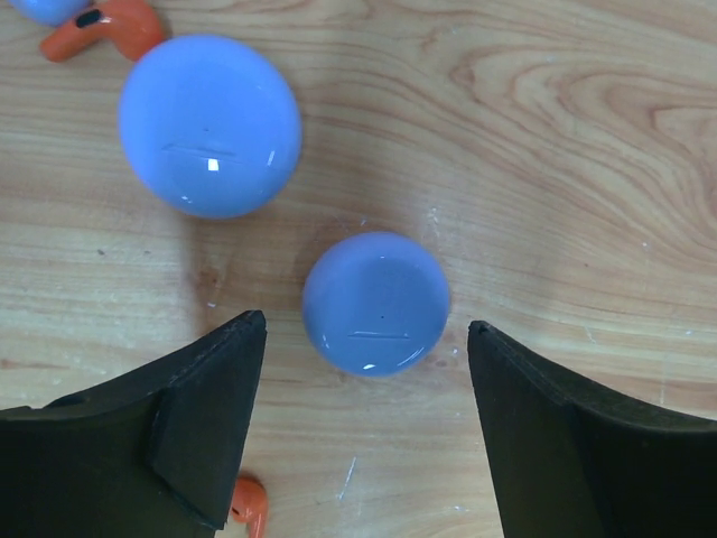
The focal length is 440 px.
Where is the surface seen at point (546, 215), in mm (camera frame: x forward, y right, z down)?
(160, 66, -21)

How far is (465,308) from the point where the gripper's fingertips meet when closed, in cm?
4.2

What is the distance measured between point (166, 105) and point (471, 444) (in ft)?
0.546

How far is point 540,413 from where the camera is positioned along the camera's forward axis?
0.087 metres

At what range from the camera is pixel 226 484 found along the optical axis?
0.380 ft

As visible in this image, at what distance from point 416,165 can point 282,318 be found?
0.071 meters

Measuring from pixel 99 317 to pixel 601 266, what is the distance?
0.603 ft

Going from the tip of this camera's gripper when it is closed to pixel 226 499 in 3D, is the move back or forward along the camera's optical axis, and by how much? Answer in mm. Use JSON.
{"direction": "back", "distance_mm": 33}

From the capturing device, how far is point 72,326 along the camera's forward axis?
0.475 feet

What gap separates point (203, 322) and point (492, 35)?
0.136 m

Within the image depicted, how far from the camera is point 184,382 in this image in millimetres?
88

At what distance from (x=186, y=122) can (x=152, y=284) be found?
2.30 inches

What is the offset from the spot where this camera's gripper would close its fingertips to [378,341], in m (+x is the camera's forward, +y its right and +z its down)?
(-0.009, 0.005, 0.003)

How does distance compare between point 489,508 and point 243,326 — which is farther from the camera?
point 489,508

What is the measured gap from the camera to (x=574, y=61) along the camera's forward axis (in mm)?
146

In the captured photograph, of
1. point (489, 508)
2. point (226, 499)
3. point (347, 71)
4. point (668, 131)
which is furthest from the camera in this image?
point (489, 508)

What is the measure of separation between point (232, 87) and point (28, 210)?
0.077 metres

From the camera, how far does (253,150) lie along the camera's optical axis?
0.393 feet

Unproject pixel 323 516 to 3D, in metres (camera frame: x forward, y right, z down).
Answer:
(0.182, -0.018, 0.102)

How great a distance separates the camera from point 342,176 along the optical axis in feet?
0.476

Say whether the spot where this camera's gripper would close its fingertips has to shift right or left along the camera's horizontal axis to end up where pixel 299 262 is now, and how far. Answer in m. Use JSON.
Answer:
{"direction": "left", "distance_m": 0.022}

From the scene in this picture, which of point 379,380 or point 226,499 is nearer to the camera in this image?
point 226,499

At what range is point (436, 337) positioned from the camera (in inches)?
5.76

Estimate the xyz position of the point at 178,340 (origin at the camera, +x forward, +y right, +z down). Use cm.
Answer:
(15.2, -6.5, 2.3)

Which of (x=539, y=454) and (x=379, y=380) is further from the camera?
(x=379, y=380)

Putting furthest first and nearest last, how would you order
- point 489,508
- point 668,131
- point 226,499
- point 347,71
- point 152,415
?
point 489,508
point 668,131
point 347,71
point 226,499
point 152,415

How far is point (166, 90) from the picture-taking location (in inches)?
4.39
